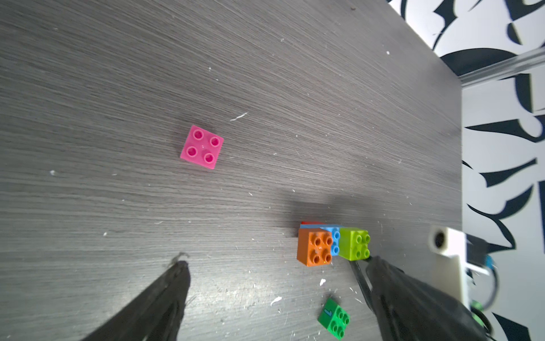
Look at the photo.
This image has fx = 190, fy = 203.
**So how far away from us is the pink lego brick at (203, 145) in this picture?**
Around 18.5cm.

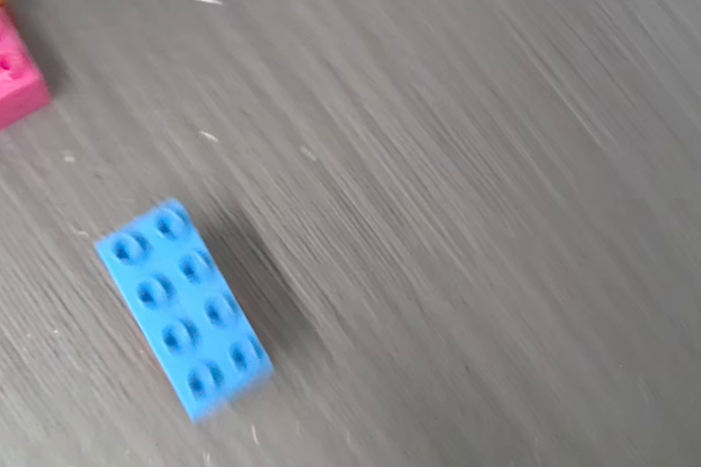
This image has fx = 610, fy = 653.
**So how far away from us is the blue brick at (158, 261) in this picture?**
Around 20.2cm.

